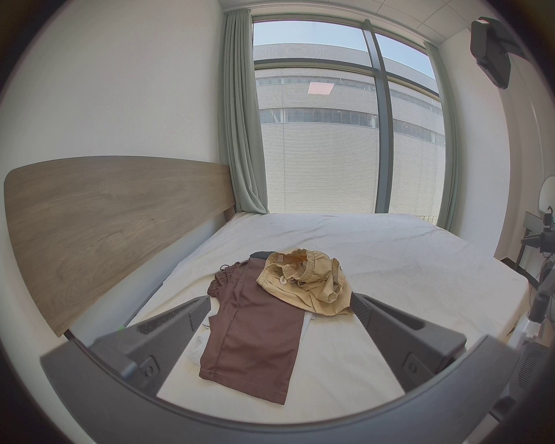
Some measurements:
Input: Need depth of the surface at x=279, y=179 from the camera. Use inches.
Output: approx. 59in
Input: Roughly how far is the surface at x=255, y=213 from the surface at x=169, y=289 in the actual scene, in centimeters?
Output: approx. 104cm
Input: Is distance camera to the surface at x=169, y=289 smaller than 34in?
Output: yes
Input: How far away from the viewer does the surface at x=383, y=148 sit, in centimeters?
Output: approx. 132cm
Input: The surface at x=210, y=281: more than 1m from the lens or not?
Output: no
